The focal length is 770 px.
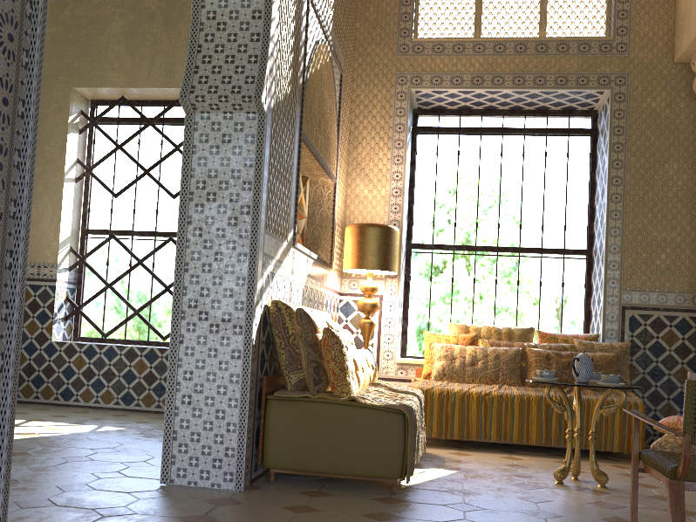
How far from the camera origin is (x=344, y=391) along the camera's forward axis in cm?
659

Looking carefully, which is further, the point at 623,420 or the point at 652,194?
the point at 652,194

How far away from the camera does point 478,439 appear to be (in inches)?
373

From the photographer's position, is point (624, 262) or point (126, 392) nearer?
point (624, 262)

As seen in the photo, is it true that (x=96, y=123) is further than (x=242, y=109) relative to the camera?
Yes

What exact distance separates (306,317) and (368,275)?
3.69 m

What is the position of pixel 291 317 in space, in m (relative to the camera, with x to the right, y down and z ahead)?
(-0.51, 0.51, 6.90)

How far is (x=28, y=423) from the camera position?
942cm

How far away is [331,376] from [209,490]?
1388 mm

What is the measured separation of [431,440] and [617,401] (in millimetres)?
2392

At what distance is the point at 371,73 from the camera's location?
1155 cm

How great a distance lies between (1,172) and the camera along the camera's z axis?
2.77 metres

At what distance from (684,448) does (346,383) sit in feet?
9.66

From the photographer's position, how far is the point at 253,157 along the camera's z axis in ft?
21.0

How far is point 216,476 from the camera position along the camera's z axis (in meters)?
6.16

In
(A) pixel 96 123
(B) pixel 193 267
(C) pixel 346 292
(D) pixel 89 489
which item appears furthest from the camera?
(A) pixel 96 123

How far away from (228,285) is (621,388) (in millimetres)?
3698

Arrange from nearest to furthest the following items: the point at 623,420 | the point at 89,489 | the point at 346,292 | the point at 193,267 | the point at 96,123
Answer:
1. the point at 89,489
2. the point at 193,267
3. the point at 623,420
4. the point at 346,292
5. the point at 96,123

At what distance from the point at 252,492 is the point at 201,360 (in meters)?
1.15

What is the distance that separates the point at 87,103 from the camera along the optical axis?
501 inches

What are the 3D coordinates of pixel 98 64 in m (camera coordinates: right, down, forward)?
(-3.91, -3.08, 12.15)

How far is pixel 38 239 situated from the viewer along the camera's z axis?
12.0m

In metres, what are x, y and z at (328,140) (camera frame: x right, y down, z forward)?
(-0.25, -1.50, 9.65)
